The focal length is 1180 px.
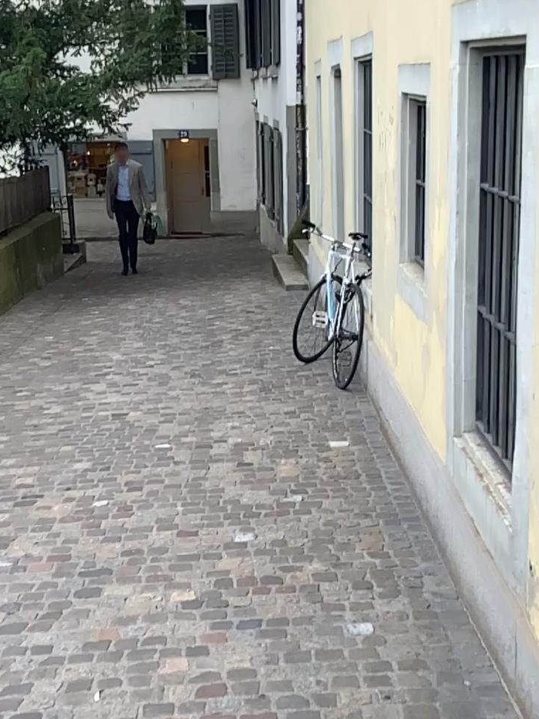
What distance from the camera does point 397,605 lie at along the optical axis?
3.99 meters

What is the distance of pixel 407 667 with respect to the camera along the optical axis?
3460 mm

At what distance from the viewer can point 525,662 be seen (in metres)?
3.16

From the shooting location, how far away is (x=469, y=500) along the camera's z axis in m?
4.05

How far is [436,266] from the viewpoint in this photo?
174 inches

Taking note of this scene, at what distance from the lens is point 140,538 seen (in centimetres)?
473

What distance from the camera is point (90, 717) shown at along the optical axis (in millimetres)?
3228

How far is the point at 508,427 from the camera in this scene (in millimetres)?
3646
